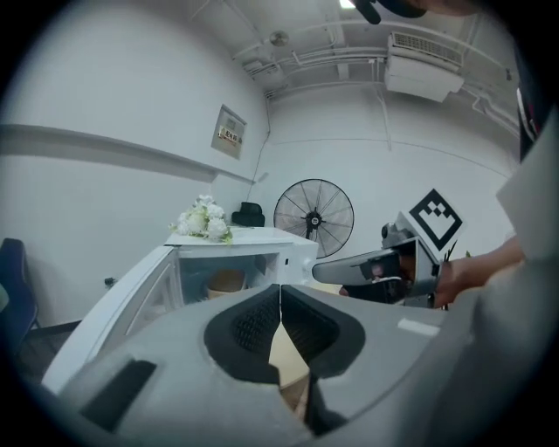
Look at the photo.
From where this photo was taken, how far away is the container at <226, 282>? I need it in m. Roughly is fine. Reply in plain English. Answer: The container at <226, 282> is at a depth of 0.41 meters.
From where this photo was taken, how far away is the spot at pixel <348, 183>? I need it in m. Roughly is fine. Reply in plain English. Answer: The spot at pixel <348, 183> is at a depth of 1.51 meters.
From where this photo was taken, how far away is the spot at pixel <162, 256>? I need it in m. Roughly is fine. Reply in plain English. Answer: The spot at pixel <162, 256> is at a depth of 0.18 meters.
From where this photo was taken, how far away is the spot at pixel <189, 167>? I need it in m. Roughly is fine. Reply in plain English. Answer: The spot at pixel <189, 167> is at a depth of 1.14 meters.
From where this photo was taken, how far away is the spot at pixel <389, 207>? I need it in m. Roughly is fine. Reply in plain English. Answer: The spot at pixel <389, 207> is at a depth of 1.30 meters.
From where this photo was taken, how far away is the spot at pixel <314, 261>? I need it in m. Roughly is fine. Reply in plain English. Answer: The spot at pixel <314, 261> is at a depth of 0.45 meters.
